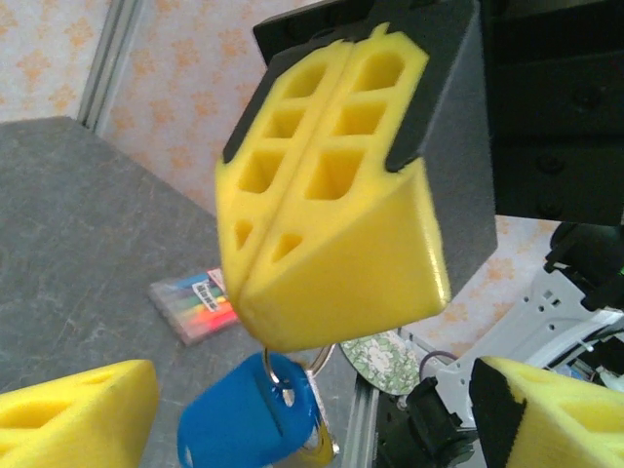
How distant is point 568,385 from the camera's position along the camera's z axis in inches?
2.88

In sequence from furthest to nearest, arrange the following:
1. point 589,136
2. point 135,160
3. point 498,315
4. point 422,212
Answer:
point 135,160, point 498,315, point 589,136, point 422,212

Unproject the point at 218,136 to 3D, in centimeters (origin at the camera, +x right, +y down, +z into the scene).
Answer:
(-17.3, -19.3, 74.9)

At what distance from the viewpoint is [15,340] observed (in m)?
0.376

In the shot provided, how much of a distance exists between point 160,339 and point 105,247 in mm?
166

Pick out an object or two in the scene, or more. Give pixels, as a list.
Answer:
- keyring (249,424)

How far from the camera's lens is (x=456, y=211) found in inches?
2.89

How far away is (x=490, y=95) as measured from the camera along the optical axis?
9.7 cm

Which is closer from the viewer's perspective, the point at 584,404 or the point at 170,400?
the point at 584,404

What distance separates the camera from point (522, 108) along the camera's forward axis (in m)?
0.096

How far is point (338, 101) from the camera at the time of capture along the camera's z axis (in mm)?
76

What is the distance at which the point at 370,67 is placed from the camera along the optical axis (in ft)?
0.256

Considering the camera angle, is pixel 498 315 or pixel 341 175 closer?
pixel 341 175

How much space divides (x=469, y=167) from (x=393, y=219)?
0.082 feet

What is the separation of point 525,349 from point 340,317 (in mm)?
398

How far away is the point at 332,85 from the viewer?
80mm

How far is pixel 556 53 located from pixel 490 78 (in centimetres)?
1.4

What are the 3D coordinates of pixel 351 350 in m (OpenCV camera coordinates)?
(0.075, 0.196, 0.651)
